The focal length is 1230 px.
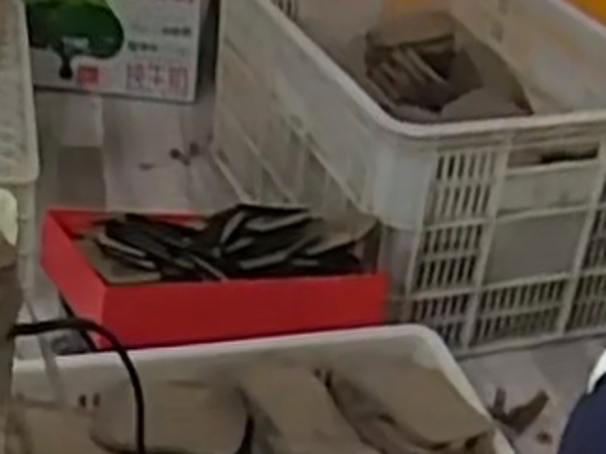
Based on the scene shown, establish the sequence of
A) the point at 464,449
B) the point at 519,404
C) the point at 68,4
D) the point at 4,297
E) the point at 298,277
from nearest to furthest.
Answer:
the point at 4,297
the point at 464,449
the point at 298,277
the point at 519,404
the point at 68,4

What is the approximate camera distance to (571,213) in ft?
5.006

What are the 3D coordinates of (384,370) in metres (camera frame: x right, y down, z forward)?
(0.079, 0.140, 1.217)

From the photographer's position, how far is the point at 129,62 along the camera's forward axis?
201.9 cm

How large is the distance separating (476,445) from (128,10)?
42.07 inches

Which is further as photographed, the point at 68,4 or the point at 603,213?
the point at 68,4

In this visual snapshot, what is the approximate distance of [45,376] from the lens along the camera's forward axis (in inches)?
43.46

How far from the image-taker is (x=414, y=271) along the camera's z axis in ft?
4.761

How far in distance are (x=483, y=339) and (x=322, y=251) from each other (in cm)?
30.9

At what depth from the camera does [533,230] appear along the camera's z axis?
1.513 m

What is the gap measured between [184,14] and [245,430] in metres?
1.017

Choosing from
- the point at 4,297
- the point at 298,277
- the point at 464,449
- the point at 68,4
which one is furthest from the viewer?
the point at 68,4

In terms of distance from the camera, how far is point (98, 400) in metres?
1.178

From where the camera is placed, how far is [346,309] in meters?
1.390

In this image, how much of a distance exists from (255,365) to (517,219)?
1.473ft

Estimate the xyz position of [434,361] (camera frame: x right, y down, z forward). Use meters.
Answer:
(0.131, 0.134, 1.252)

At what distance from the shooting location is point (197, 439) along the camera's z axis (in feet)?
3.592

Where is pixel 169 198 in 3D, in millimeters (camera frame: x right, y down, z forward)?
(-213, -44, 1952)

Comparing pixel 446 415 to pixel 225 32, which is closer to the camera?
pixel 446 415

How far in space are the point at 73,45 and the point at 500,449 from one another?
1178 millimetres

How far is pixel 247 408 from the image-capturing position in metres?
1.133

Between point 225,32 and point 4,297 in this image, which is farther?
point 225,32

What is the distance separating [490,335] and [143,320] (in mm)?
512
